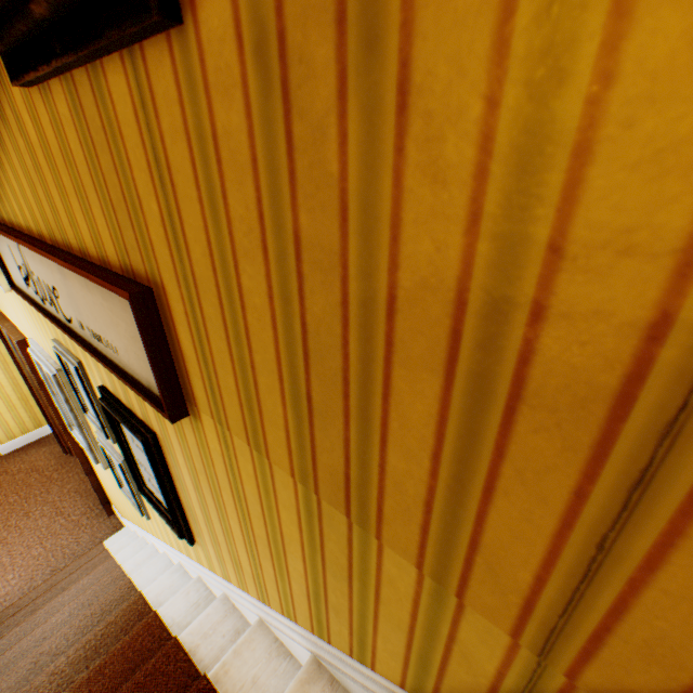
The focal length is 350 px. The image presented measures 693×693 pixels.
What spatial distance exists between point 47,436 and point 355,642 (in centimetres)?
661

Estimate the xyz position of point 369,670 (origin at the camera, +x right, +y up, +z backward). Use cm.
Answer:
(6, -89, -95)

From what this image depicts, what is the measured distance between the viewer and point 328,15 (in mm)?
345

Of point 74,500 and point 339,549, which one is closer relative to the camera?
point 339,549

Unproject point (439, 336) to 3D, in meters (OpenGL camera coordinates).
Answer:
(0.11, 0.01, -0.41)

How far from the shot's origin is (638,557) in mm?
357

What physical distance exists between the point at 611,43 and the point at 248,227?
46 centimetres

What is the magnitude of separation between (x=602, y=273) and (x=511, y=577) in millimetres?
430

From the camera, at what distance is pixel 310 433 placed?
674 mm

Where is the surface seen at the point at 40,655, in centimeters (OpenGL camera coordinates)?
(-188, -190, -213)

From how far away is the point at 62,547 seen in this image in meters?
3.92

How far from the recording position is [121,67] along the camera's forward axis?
1.98 ft

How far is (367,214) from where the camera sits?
1.33 feet

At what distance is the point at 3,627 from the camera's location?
9.35 feet

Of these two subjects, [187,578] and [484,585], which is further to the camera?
[187,578]

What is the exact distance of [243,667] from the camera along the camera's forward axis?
4.45 feet

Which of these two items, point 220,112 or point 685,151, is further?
point 220,112

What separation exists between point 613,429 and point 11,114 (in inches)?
66.0

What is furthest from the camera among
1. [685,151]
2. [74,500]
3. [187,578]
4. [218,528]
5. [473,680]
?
[74,500]

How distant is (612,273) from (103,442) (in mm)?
2973

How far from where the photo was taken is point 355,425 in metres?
0.57

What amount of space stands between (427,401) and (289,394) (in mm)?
302

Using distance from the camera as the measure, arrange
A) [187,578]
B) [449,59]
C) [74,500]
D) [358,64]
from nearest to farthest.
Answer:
1. [449,59]
2. [358,64]
3. [187,578]
4. [74,500]
